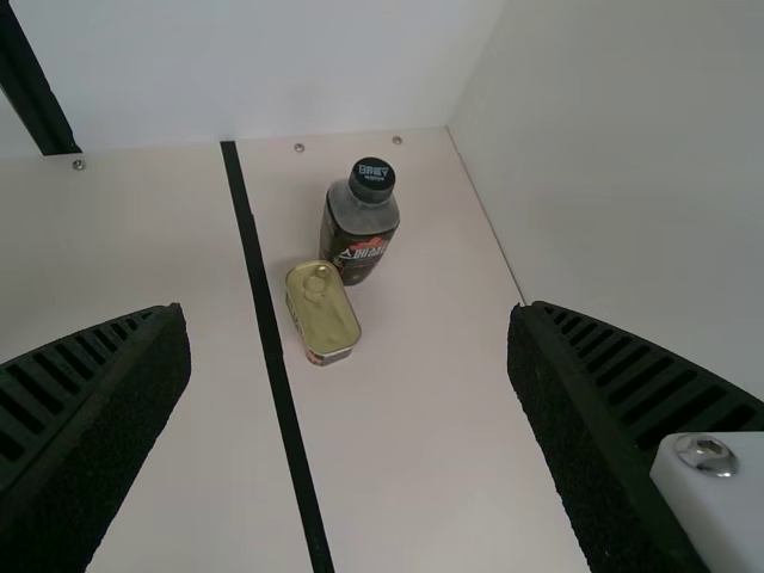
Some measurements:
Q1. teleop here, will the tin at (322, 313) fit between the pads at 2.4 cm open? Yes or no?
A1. no

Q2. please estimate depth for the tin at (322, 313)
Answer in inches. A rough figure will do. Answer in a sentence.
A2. The z-distance from the camera to the tin at (322, 313) is 19 in.

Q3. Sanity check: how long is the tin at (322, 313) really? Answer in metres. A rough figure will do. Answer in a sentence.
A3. Lengthwise, the tin at (322, 313) comes in at around 0.11 m.

